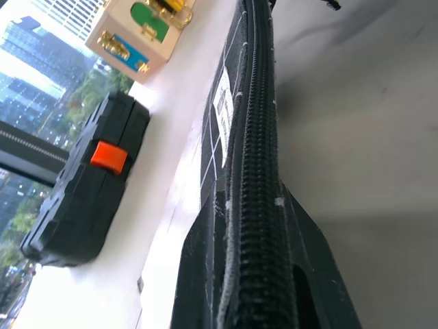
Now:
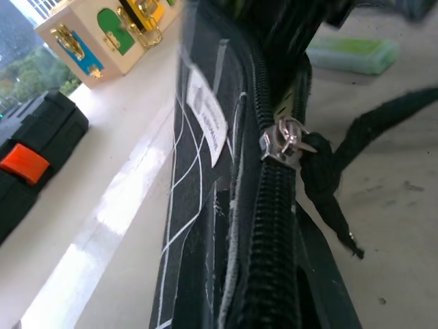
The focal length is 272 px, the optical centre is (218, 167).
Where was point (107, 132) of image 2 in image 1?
[166, 115]
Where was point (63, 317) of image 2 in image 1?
[175, 264]
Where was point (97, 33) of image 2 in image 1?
[135, 29]
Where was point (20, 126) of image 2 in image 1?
[96, 127]
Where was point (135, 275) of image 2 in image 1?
hidden
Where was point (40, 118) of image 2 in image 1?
[109, 116]
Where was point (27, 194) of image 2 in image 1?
[118, 182]
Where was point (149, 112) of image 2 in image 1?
[200, 81]
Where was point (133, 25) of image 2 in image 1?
[163, 10]
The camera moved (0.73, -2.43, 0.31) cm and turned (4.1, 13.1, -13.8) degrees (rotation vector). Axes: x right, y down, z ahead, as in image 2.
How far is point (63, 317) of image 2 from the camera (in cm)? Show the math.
Same point in image 1: (175, 264)
Lens distortion: small
Corrected for the turn = (175, 264) rotated by (-4.1, -13.1, 13.8) degrees = (78, 272)
Parallax in y = 272 − 317 = -45 px
Pixels from centre = 272 − 167 = 105 px
Depth = (focal length × move down − pixels from centre × move ahead) ÷ parallax = (272 × (-2.43) − 105 × 0.31) ÷ (-45) = (-660.96 − 32.55) ÷ (-45) = -693.51 ÷ (-45) = 15.4 cm
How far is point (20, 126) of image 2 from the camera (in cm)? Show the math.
Same point in image 1: (96, 127)
Lens distortion: small
Corrected for the turn = (96, 127) rotated by (-4.1, -13.1, 13.8) degrees = (27, 103)
Parallax in y = 103 − 126 = -23 px
Pixels from centre = 103 − 167 = -64 px
Depth = (focal length × move down − pixels from centre × move ahead) ÷ parallax = (272 × (-2.43) − (-64) × 0.31) ÷ (-23) = (-660.96 − (-19.84)) ÷ (-23) = -641.12 ÷ (-23) = 27.9 cm
